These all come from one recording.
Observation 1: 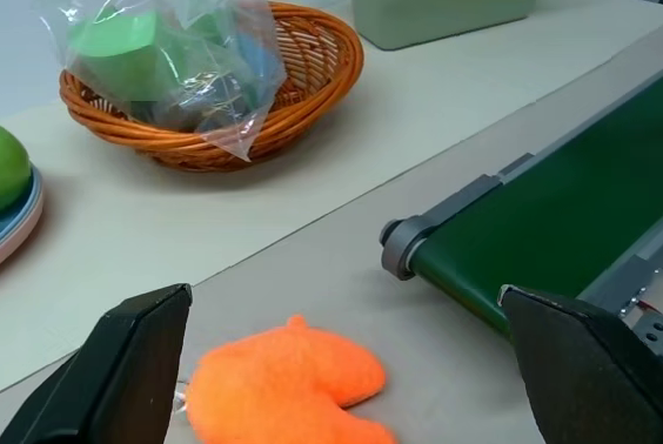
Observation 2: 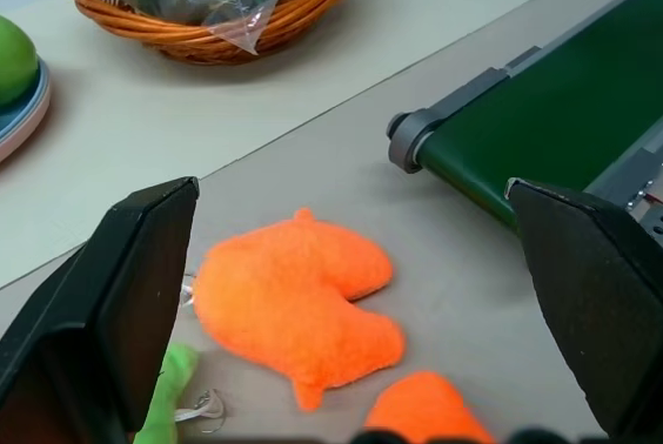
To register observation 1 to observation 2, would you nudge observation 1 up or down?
up
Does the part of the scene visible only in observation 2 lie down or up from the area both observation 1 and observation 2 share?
down
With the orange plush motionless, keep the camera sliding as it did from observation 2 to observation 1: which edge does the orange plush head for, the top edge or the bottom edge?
the bottom edge
